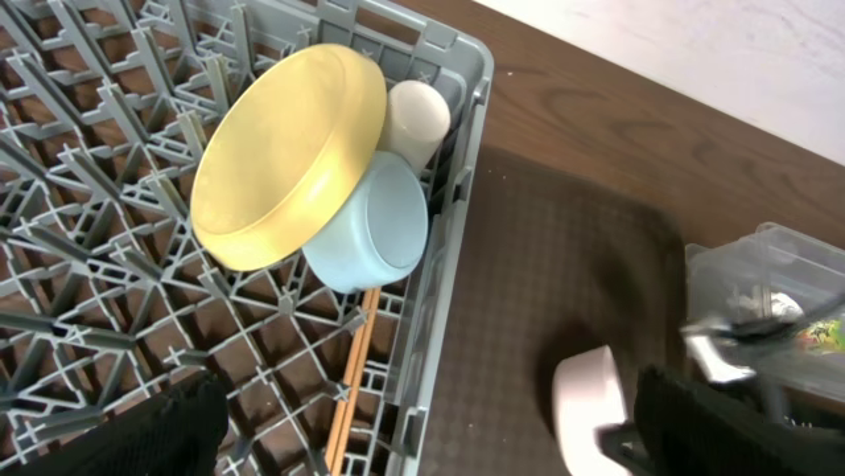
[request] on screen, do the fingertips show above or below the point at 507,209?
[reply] below
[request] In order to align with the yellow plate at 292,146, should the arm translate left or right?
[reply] left
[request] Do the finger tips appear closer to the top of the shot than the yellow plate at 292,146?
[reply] no
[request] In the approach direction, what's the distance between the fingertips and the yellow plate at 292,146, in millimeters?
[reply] 200
